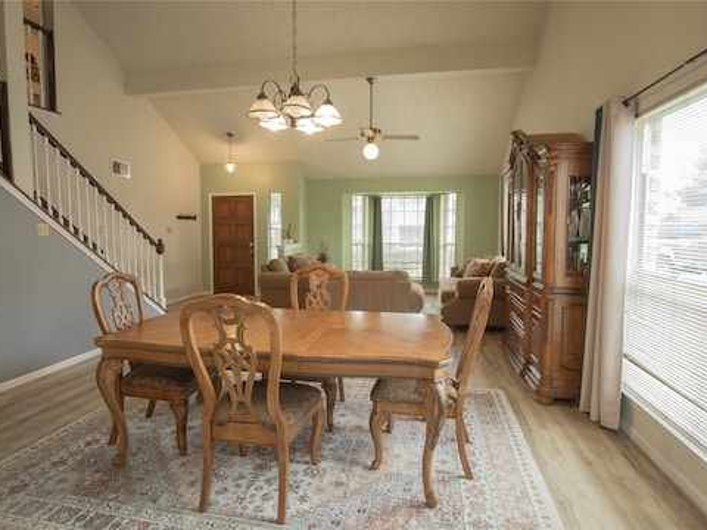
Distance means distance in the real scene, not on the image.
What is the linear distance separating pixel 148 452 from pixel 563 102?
4698 mm

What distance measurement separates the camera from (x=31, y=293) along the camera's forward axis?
3.56m

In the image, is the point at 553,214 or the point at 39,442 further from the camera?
the point at 553,214

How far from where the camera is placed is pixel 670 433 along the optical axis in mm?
2251

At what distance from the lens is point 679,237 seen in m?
2.30

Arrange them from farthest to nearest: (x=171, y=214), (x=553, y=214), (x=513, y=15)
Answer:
(x=171, y=214), (x=513, y=15), (x=553, y=214)

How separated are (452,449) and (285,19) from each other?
511 cm

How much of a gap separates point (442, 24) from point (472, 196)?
4132 mm

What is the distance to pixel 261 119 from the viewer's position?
288 centimetres

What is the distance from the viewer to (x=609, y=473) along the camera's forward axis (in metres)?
2.27

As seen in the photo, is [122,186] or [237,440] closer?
[237,440]

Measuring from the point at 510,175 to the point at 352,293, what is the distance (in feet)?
7.98

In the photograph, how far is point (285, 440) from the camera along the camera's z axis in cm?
185

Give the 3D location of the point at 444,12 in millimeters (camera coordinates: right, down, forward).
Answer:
(1049, -2931, 4885)

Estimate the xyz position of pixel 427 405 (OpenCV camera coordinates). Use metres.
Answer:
(0.34, 0.65, 1.94)

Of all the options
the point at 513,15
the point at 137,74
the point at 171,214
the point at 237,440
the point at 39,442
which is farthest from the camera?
the point at 171,214

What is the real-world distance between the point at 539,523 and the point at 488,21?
17.0ft

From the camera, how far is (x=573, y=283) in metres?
3.12

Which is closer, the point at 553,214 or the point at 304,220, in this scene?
the point at 553,214

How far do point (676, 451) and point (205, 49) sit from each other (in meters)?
6.49

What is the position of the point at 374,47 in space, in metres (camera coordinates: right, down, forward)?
(0.27, -2.83, 5.46)

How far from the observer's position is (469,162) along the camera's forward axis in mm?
8208

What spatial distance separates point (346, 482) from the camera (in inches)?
84.9
